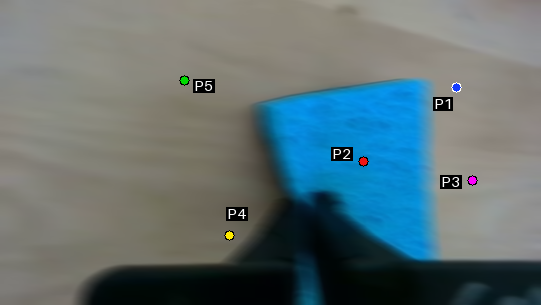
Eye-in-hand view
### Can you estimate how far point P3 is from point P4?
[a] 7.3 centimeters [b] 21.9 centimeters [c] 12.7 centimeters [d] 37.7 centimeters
[c] 12.7 centimeters

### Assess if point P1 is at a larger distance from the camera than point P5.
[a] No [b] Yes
[b] Yes

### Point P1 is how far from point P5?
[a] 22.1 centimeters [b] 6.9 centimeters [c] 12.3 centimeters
[c] 12.3 centimeters

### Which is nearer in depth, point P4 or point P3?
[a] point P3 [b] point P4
[b] point P4

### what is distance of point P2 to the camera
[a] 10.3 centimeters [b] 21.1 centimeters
[a] 10.3 centimeters

